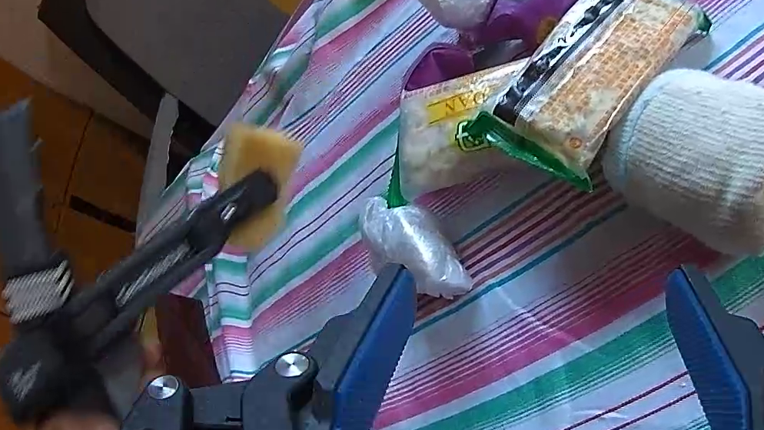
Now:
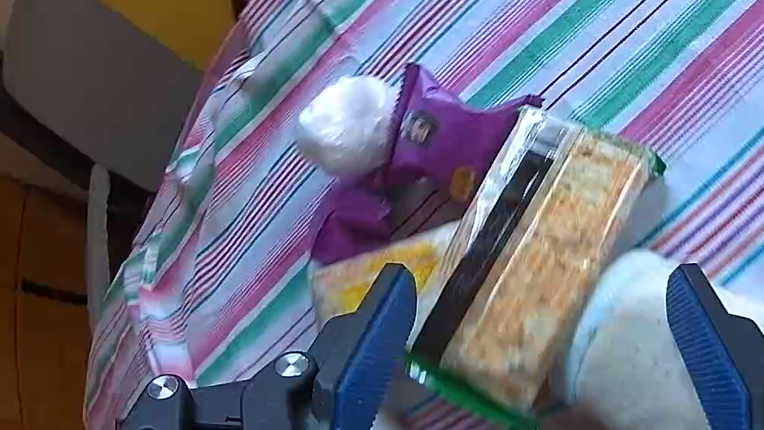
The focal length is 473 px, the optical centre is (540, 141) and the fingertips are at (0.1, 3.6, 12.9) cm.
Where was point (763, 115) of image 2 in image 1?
out of view
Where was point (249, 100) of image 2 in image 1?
out of view
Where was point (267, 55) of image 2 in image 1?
out of view
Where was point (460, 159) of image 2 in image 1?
[547, 10]
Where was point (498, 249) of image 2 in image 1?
[574, 47]
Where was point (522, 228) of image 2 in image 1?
[595, 37]
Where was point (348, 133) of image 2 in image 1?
out of view
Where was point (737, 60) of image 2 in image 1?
out of view
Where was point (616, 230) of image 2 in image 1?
[669, 49]
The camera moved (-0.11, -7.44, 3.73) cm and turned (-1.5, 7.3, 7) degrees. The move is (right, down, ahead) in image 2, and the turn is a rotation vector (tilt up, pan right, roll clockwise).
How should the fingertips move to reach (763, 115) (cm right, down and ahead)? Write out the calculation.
In image 1: out of view, so can't triangulate
Depth ≈ 15.9 cm
Right of the camera ≈ 8.2 cm
Down from the camera ≈ -1.0 cm
From the fingertips = (right, down, depth) - fingertips = (8.2, -1.0, 15.9) - (0.1, 3.6, 12.9) = (8.1, -4.6, 3.0) cm
Would the fingertips close on that exact spot? no
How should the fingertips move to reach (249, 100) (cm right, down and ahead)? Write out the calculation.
In image 1: out of view, so can't triangulate
Depth ≈ 28.8 cm
Right of the camera ≈ -20.6 cm
Down from the camera ≈ -2.9 cm
From the fingertips = (right, down, depth) - fingertips = (-20.6, -2.9, 28.8) - (0.1, 3.6, 12.9) = (-20.7, -6.5, 15.9) cm
Would the fingertips close on that exact spot? no
